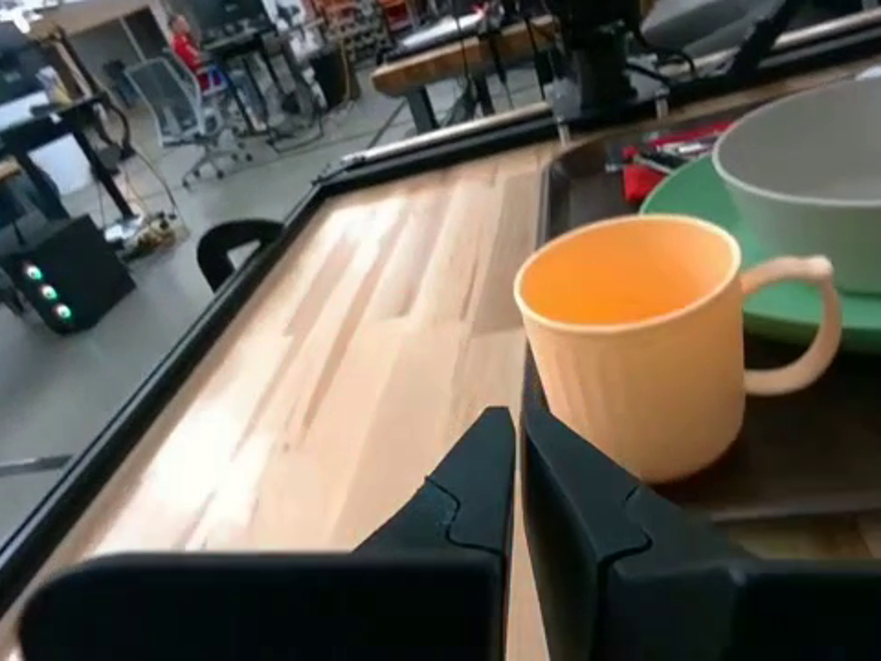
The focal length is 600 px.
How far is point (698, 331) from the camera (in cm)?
21.2
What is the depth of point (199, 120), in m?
4.74
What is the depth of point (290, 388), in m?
0.41
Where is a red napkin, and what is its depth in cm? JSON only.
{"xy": [641, 177], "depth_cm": 49.5}
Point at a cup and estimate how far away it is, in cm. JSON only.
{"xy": [634, 287], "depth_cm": 27.2}
